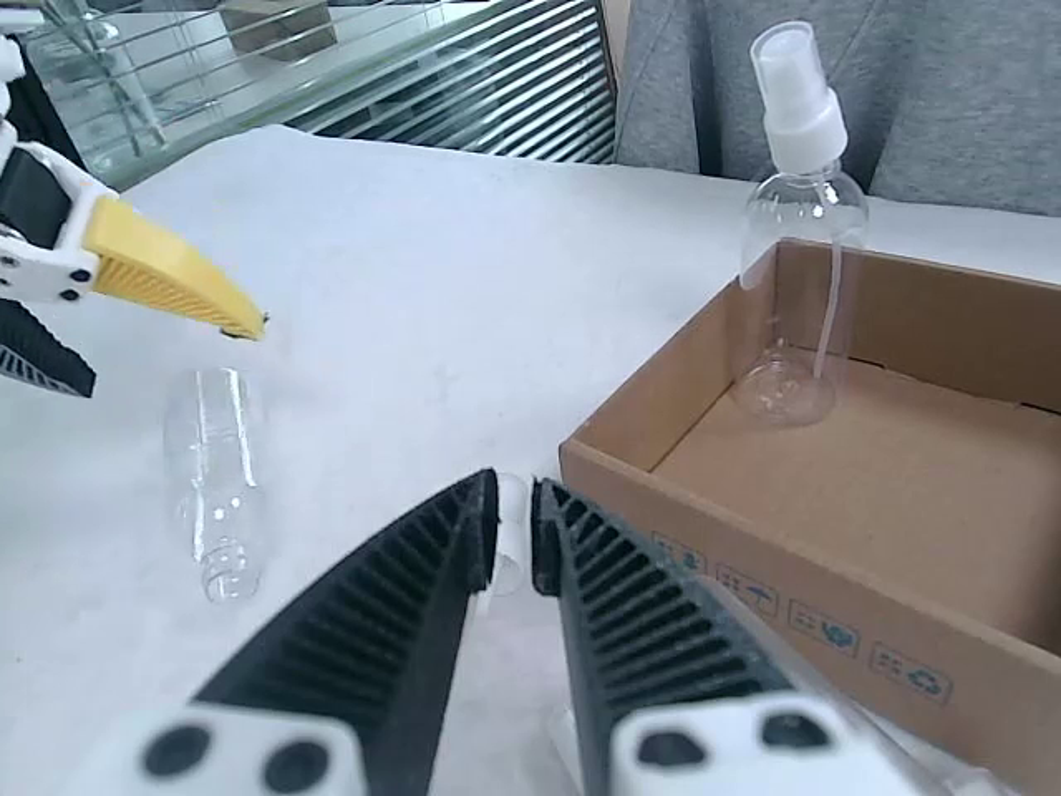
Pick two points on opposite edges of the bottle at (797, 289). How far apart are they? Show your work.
Real span ≈ 14.3 cm
Edges: (788, 424), (816, 47)
Apparent span = √((816 − 788)² + (424 − 47)²) = 378 px
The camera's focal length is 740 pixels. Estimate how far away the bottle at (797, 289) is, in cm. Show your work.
Depth = focal length × real span ÷ apparent span = 740 × 14.3 ÷ 378 = 28.0 cm
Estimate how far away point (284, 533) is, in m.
0.292
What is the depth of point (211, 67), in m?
0.697
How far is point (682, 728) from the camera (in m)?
0.077
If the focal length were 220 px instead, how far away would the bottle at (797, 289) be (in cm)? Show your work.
Depth = focal length × real span ÷ apparent span = 220 × 14.3 ÷ 378 = 8.3 cm
